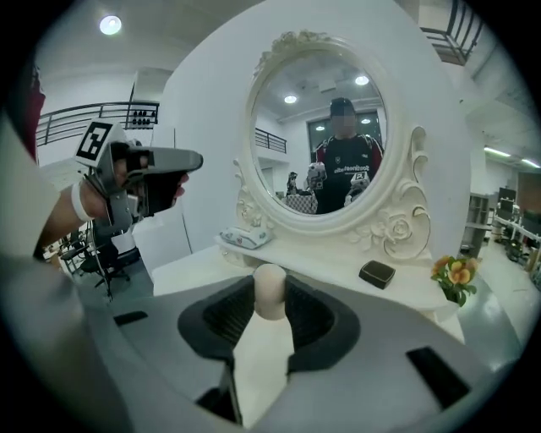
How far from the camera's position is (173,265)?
466mm

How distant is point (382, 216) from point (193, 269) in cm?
64.1

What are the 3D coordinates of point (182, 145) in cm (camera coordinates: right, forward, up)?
(-85.4, 101.2, 68.7)

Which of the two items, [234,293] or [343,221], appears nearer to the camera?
[234,293]

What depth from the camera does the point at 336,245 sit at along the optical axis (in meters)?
0.338

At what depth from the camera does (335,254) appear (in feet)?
1.098

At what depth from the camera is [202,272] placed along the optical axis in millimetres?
426

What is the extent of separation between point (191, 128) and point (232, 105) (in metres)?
0.594

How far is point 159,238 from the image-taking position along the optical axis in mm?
1199

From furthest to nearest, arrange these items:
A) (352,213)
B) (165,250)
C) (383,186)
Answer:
(165,250), (352,213), (383,186)

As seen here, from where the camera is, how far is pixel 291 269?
1.014 ft

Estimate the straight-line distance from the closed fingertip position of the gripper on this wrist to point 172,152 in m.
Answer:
0.187

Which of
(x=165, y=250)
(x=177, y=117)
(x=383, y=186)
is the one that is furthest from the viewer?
(x=165, y=250)

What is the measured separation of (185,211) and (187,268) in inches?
41.87

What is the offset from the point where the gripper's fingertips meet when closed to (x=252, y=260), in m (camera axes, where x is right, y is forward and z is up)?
(-0.058, 0.356, -0.116)

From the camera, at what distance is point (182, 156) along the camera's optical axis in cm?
14.9

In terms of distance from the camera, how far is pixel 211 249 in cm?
60.9

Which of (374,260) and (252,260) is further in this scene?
(252,260)

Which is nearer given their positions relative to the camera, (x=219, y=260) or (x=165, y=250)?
(x=219, y=260)

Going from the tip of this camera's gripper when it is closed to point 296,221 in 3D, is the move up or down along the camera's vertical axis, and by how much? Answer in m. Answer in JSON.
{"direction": "up", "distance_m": 0.032}

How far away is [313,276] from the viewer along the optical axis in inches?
10.66

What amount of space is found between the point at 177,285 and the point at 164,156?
0.426m

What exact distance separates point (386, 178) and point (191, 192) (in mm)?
1269

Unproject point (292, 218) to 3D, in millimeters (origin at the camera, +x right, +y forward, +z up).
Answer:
(74, 401, -11)

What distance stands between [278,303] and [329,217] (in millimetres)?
283

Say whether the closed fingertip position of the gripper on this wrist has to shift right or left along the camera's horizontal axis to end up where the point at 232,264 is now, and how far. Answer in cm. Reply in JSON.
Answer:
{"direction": "left", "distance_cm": 14.3}

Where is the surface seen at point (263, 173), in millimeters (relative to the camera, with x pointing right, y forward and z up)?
(-25, 491, 164)
